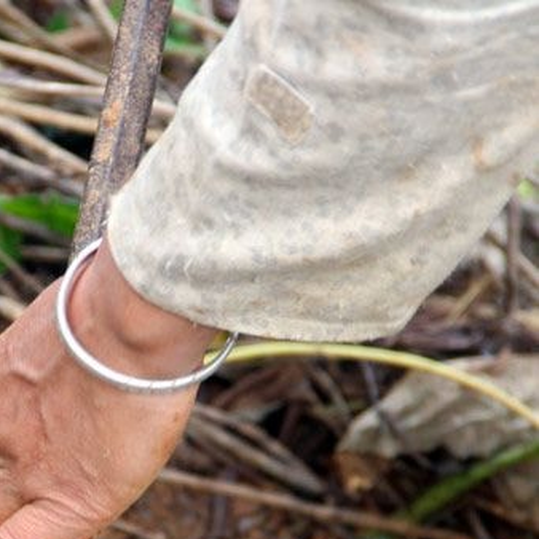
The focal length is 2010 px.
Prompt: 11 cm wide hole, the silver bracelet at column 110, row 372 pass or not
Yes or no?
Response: Yes.

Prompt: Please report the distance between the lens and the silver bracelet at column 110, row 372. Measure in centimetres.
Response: About 69.4 cm.

